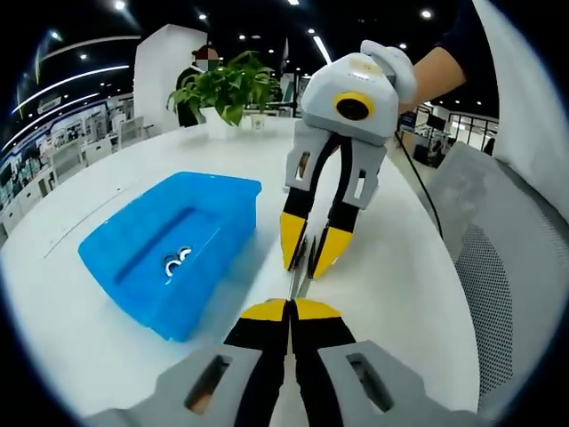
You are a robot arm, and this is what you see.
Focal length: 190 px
So which is further, the spot at pixel 244,290 or the spot at pixel 437,159?
=> The spot at pixel 437,159, by depth.
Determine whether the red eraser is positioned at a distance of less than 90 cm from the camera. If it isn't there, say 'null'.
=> null
Is it the spot at pixel 409,190 or the potted plant that's closer to the camera? If it isn't there, say 'null'.
=> Going with the spot at pixel 409,190.
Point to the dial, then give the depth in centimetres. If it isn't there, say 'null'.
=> null
